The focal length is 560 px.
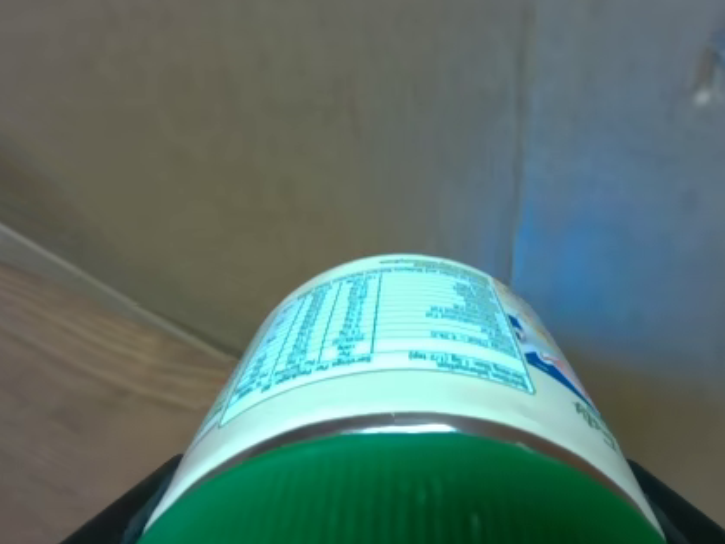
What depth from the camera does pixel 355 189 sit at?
224 millimetres

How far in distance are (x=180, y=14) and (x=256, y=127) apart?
4.9 centimetres

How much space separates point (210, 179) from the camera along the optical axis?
0.29 meters

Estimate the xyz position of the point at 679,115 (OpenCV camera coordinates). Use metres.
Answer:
(0.078, -0.039, 0.131)

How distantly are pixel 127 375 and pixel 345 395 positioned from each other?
35.7 centimetres

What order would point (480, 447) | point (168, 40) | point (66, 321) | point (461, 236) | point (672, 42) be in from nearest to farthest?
1. point (480, 447)
2. point (672, 42)
3. point (461, 236)
4. point (168, 40)
5. point (66, 321)

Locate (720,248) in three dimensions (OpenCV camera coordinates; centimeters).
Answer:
(10.0, -0.7, 14.7)

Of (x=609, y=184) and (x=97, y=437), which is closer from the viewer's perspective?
(x=609, y=184)

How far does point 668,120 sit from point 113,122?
0.913ft

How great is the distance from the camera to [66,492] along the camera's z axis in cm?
32.6

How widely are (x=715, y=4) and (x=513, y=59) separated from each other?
50mm

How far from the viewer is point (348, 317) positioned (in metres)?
0.09

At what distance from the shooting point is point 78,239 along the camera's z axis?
465 millimetres

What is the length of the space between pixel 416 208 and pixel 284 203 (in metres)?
0.08

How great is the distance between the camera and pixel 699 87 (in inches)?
4.90

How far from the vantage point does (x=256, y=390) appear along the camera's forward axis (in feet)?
0.25

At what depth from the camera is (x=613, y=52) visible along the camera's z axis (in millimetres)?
132

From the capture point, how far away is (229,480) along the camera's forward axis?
6.3 cm

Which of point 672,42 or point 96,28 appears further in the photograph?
point 96,28

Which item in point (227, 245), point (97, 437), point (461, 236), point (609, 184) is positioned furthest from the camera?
point (97, 437)

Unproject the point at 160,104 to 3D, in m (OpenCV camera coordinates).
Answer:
(-0.094, -0.078, 0.273)

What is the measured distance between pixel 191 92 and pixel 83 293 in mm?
274

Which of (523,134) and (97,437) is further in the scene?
(97,437)
